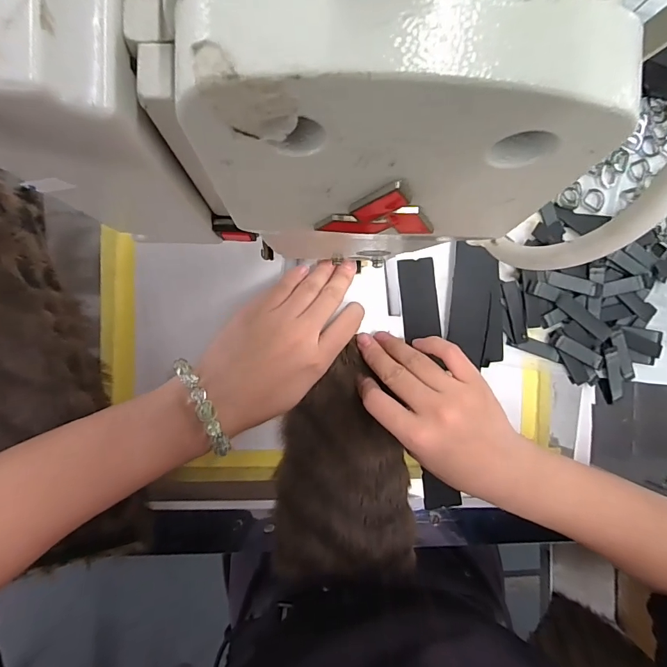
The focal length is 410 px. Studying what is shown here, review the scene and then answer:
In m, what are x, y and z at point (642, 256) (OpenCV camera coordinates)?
(0.254, -0.063, 0.335)

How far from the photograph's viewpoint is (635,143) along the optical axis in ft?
1.121

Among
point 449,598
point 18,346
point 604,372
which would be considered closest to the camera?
point 18,346

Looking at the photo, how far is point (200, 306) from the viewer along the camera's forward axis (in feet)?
1.044

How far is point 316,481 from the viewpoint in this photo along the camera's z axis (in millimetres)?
305

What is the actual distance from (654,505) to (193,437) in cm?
32.9

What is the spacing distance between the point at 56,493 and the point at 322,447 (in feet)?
0.540

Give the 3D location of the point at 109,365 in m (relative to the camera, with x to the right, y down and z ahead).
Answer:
(-0.170, 0.025, 0.311)

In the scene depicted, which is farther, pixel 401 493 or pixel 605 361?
pixel 605 361

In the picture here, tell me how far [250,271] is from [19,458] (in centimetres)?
18.7

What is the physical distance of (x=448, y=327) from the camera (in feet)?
1.078

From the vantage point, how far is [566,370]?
0.343m

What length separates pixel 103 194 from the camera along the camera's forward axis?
0.145m

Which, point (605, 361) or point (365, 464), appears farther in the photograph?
point (605, 361)

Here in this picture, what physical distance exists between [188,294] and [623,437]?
385 millimetres

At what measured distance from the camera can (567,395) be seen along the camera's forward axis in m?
0.345

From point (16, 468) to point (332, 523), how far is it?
0.204m

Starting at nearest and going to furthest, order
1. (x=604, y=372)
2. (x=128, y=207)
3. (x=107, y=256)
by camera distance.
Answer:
(x=128, y=207)
(x=107, y=256)
(x=604, y=372)

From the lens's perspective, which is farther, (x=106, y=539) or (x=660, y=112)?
(x=660, y=112)

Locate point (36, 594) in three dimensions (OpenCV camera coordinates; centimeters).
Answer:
(-80.0, 70.5, 110.1)

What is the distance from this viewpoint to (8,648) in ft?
3.459

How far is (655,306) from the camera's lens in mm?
347

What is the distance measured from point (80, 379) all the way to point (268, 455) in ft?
0.478
